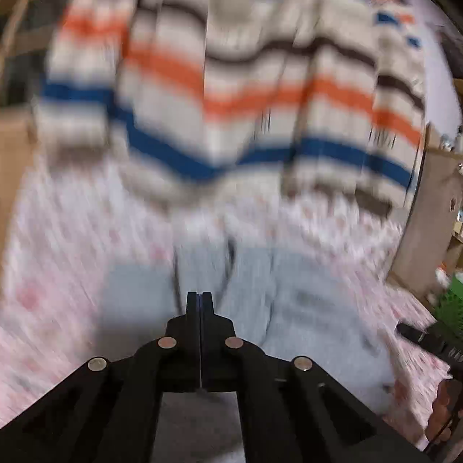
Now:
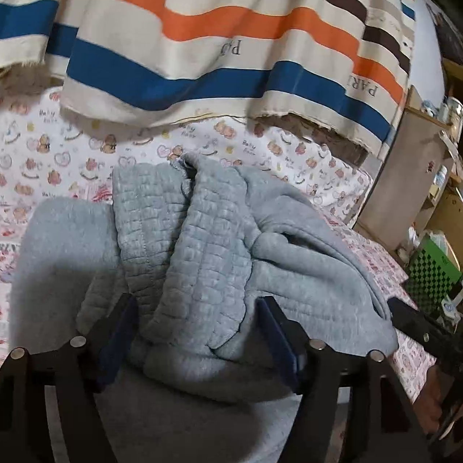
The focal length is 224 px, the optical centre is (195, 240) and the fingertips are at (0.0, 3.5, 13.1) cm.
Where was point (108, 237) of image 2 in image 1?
[170, 294]
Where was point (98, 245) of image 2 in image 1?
[163, 299]
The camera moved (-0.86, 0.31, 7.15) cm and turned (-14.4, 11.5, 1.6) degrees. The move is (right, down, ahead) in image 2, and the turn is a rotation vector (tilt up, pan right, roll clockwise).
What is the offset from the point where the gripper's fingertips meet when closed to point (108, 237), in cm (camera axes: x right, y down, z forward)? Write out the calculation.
Match in image 1: (170, 294)
Lens distortion: too large to triangulate
Depth: about 16.6 cm
Right of the camera: about -6.8 cm
Down from the camera: about -0.2 cm
From the fingertips = (right, down, depth) - fingertips = (-6.8, -0.2, 16.6) - (0.0, 3.5, 13.1) = (-6.8, -3.7, 3.5) cm
Would the fingertips close on that exact spot? no
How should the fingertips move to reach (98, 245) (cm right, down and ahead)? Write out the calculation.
Match in image 1: (163, 299)
Lens distortion: too large to triangulate
Depth: about 16.0 cm
Right of the camera: about -7.4 cm
Down from the camera: about 0.4 cm
From the fingertips = (right, down, depth) - fingertips = (-7.4, 0.4, 16.0) - (0.0, 3.5, 13.1) = (-7.4, -3.1, 2.9) cm
Would the fingertips close on that exact spot? no
